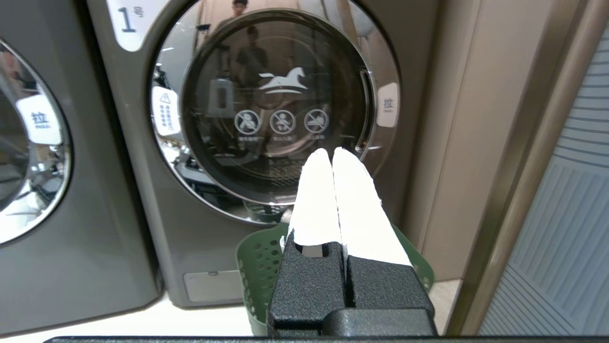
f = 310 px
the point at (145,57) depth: 0.574 m
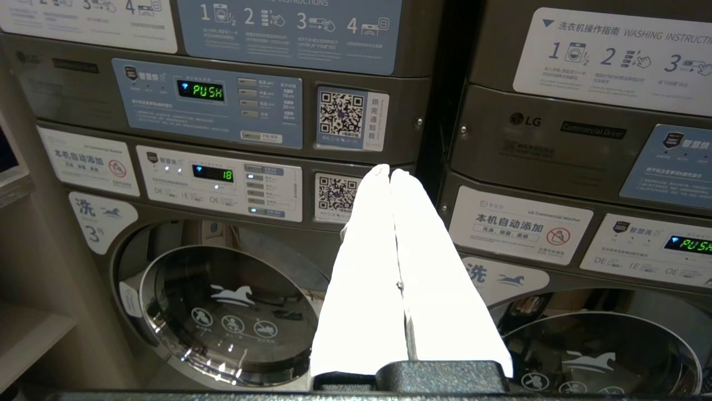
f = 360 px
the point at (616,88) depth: 0.436 m
